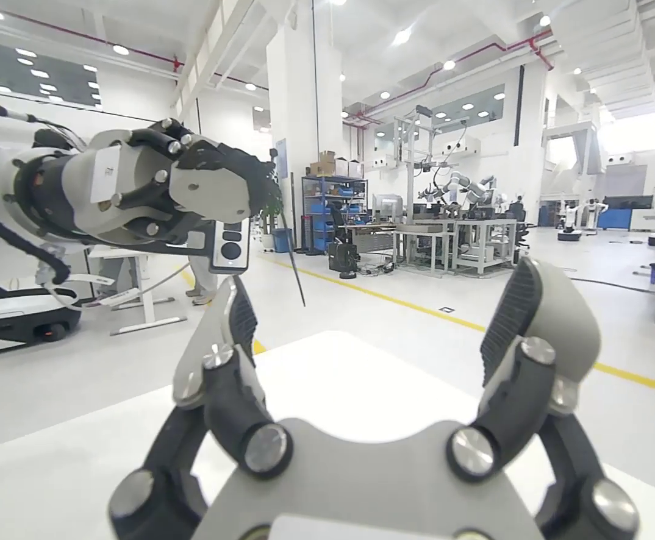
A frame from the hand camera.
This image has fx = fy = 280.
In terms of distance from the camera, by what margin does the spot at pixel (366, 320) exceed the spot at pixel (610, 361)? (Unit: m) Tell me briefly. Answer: by 0.98 m
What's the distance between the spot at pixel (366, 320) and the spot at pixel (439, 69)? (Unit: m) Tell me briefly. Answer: About 6.06 m.
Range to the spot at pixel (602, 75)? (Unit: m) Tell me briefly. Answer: Looks like 4.10 m.
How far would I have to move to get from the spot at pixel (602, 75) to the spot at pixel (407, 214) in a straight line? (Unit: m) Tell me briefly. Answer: Straight line: 4.67 m.
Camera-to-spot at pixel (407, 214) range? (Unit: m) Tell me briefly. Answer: 4.26 m.
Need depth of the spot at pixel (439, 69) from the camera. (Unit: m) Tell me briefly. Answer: Maybe 5.40 m.
